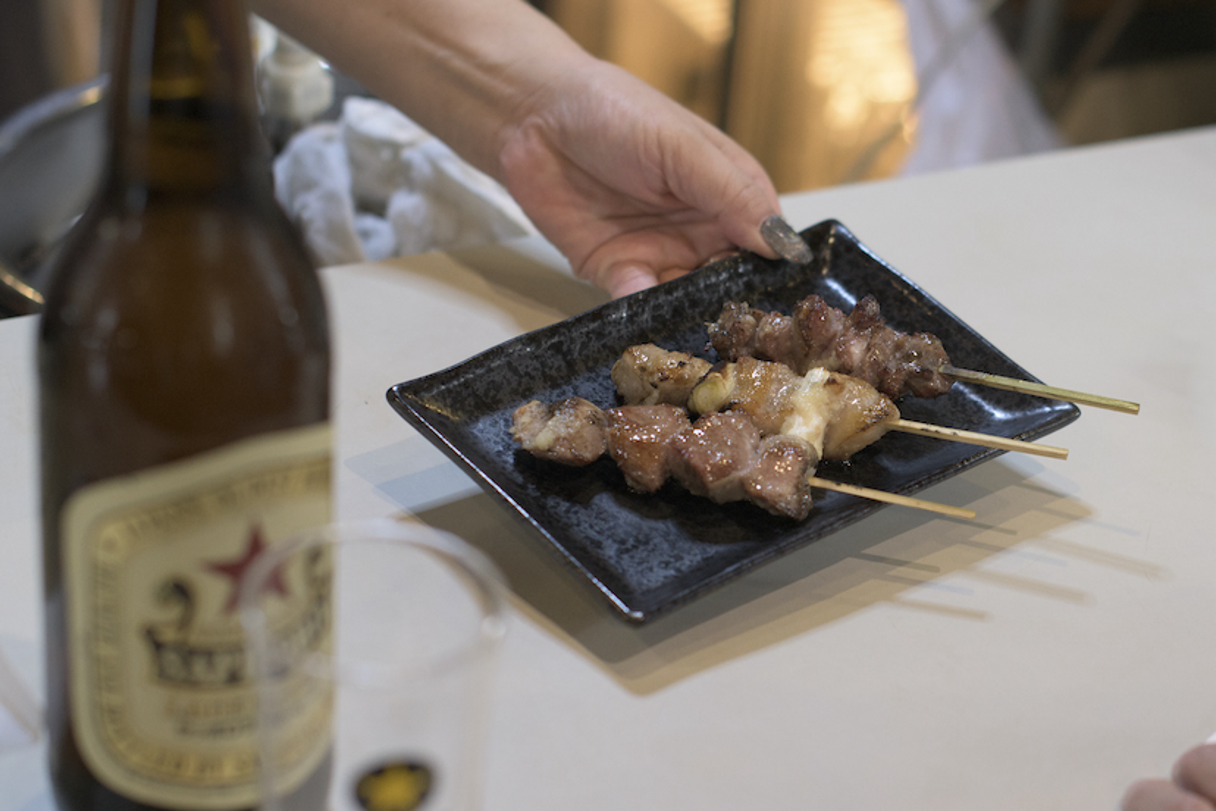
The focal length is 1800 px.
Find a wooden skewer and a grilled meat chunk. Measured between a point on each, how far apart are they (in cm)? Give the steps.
Wooden skewer: pixel (1040, 390), depth ≈ 56.5 cm
Grilled meat chunk: pixel (657, 375), depth ≈ 56.3 cm
Gap in the image plane ≈ 12.1 cm
Depth gap = 56.5 − 56.3 = 0.2 cm
Distance = √(gap in the image plane² + depth gap²) = √(12.1² + 0.2²) = 12.1 cm
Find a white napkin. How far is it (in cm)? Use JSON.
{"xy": [386, 188], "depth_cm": 76.9}
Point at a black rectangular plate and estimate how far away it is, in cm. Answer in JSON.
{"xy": [676, 520], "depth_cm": 52.5}
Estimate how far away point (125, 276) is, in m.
0.38
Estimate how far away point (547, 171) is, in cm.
69.1
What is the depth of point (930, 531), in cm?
54.9
